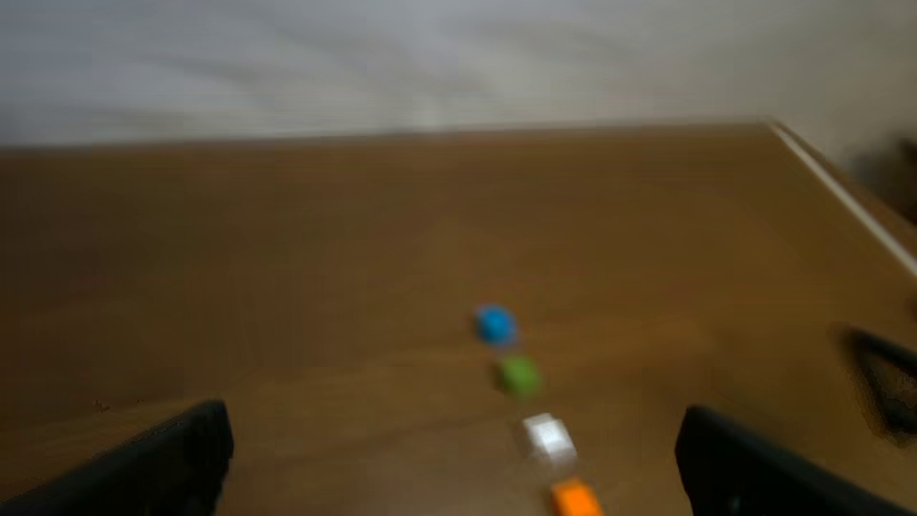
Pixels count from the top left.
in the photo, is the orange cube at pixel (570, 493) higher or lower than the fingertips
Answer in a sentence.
The orange cube at pixel (570, 493) is lower in the photo.
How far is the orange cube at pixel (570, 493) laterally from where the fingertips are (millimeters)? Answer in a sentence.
I need to move sideways to line up with the orange cube at pixel (570, 493), and the move is 91 mm right.
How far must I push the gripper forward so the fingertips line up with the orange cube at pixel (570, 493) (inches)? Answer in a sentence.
The orange cube at pixel (570, 493) lies ahead of the gripper tips, along the gripper axis, by 7.7 in.
